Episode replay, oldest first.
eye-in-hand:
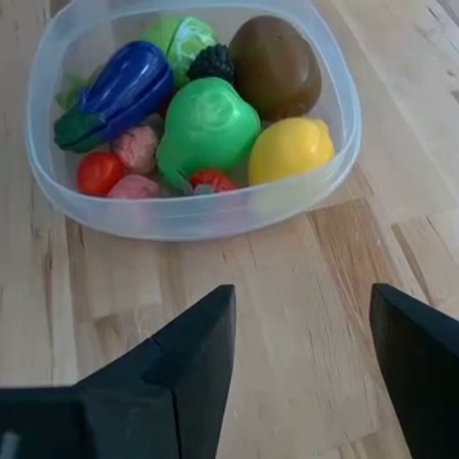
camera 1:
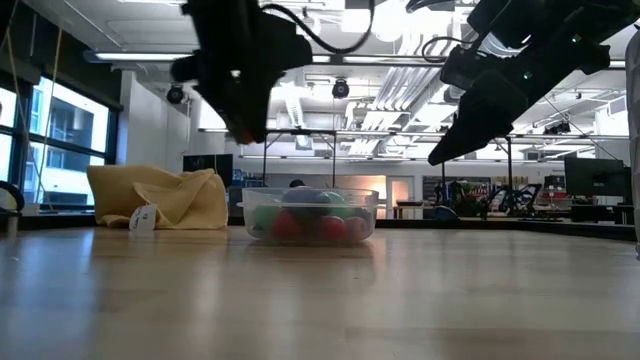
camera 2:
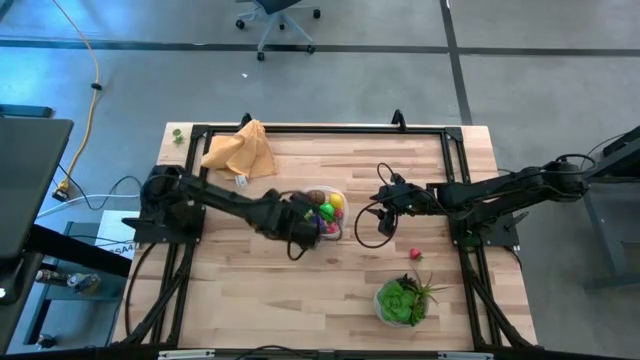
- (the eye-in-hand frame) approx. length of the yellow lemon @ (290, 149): 4 centimeters
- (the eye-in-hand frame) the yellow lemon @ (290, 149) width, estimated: 3 centimeters
